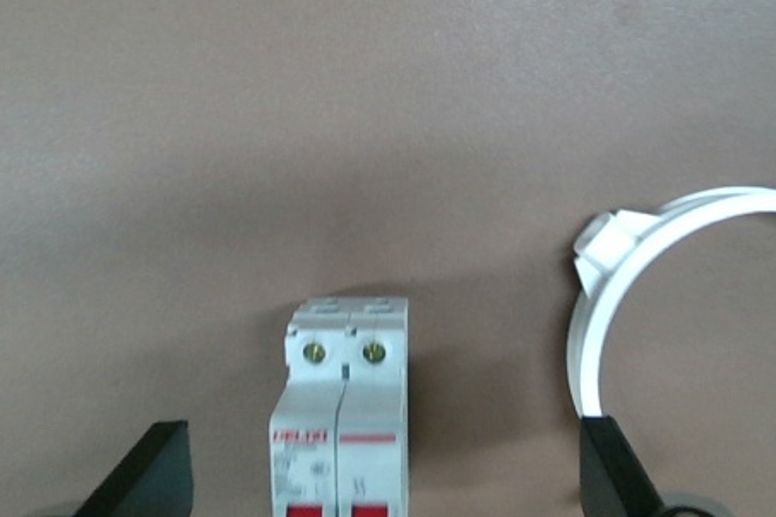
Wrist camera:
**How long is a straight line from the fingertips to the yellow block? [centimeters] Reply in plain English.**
I can't find the yellow block in this picture.

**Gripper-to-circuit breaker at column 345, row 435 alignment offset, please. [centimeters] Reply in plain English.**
I'd say 1 cm to the left and 1 cm down.

